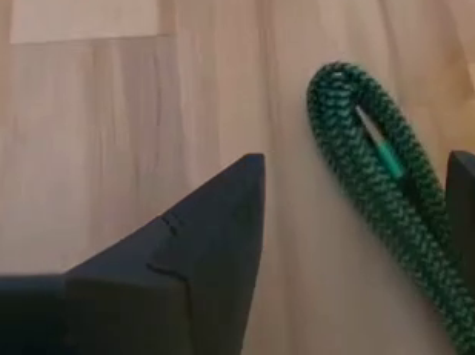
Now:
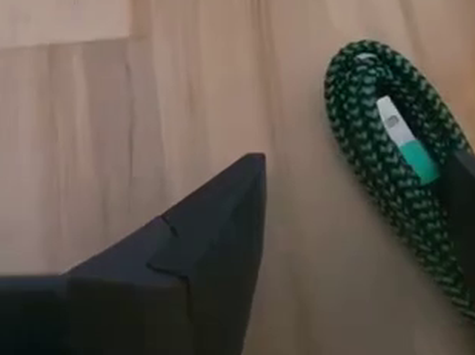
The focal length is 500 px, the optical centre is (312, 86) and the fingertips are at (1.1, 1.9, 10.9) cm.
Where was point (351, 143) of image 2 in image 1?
[328, 148]
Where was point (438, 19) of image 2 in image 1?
[413, 25]
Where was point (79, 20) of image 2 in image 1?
[118, 19]
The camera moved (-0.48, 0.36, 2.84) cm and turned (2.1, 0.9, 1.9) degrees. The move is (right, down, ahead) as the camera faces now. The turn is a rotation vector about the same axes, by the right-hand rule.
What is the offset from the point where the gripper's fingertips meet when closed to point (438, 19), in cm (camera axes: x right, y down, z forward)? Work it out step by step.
Same point in image 1: (413, 25)
Lens distortion: small
Corrected for the turn = (413, 25) rotated by (-2.1, -0.9, -1.9) degrees = (403, 41)
Parallax in x = 403 - 438 = -35 px
Pixels from centre = 403 - 312 = 91 px
Depth = (focal length · move right - pixels from centre · move ahead) / parallax = (500 · (-0.48) - 91 · 2.84) / (-35) = (-240 - 258.44) / (-35) = -498.44 / (-35) = 14.2 cm
Right of the camera = (x - centre x) · depth / focal length = (438 - 312) · 14.2 / 500 = 3.6 cm
Down from the camera = (y - centre y) · depth / focal length = (19 - 86) · 14.2 / 500 = -1.9 cm
From the fingertips = (right, down, depth) - fingertips = (3.6, -1.9, 14.2) - (1.1, 1.9, 10.9) = (2.5, -3.8, 3.3) cm
Between the fingers? no
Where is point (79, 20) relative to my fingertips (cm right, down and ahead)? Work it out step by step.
Same point in image 1: (118, 19)
Lens distortion: small
Corrected for the turn = (118, 19) rotated by (-2.1, -0.9, -1.9) degrees = (108, 44)
Parallax in x = 108 - 79 = 29 px
Pixels from centre = 108 - 312 = -204 px
Depth = (focal length · move right - pixels from centre · move ahead) / parallax = (500 · (-0.48) - (-204) · 2.84) / 29 = (-240 - (-579.36)) / 29 = 339.36 / 29 = 11.7 cm
Right of the camera = (x - centre x) · depth / focal length = (79 - 312) · 11.7 / 500 = -5.5 cm
Down from the camera = (y - centre y) · depth / focal length = (20 - 86) · 11.7 / 500 = -1.5 cm
From the fingertips = (right, down, depth) - fingertips = (-5.5, -1.5, 11.7) - (1.1, 1.9, 10.9) = (-6.6, -3.4, 0.8) cm
Between the fingers? no
